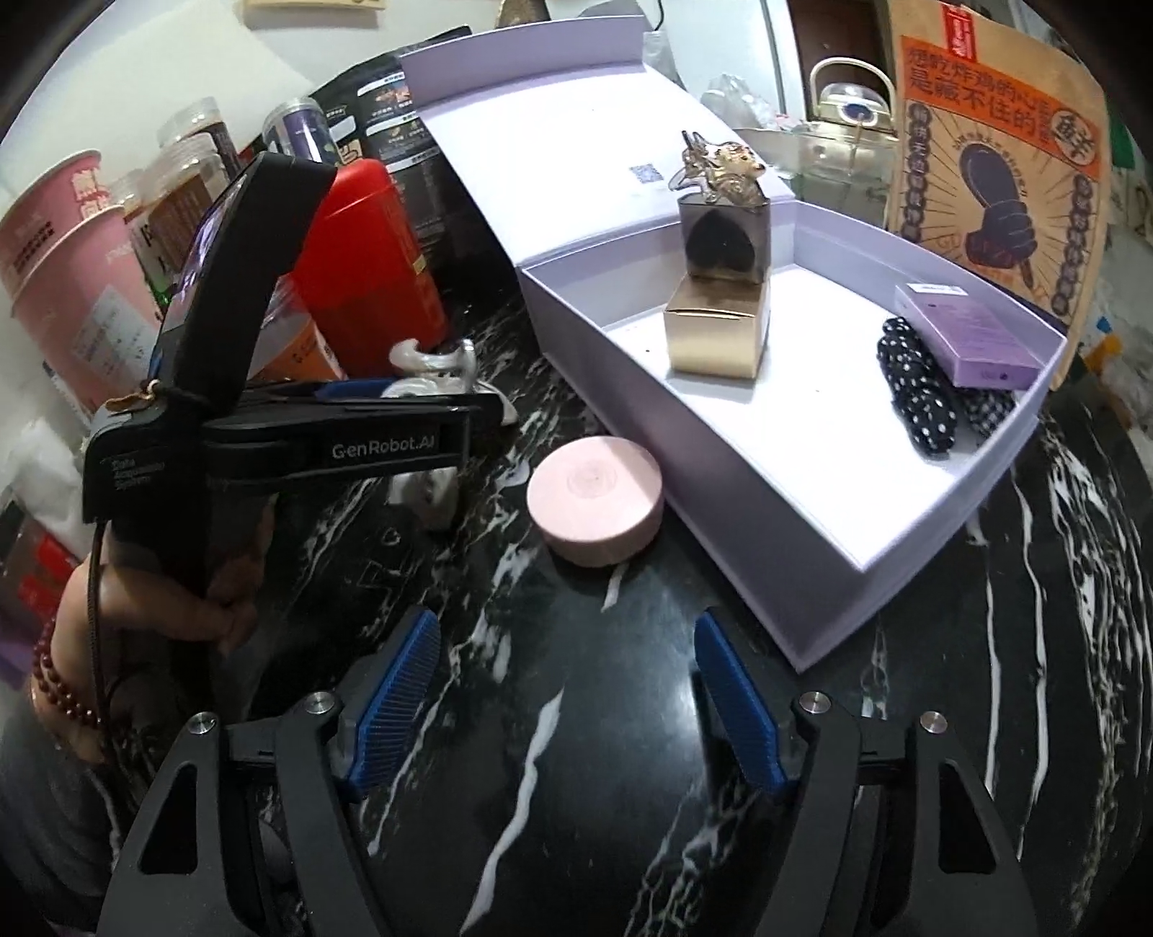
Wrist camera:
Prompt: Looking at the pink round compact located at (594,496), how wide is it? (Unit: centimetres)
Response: 4.8 cm

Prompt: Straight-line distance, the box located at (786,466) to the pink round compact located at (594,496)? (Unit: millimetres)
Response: 82 mm

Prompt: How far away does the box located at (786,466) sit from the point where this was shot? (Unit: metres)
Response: 0.166 m

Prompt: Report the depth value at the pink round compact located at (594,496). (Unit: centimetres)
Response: 15.5 cm

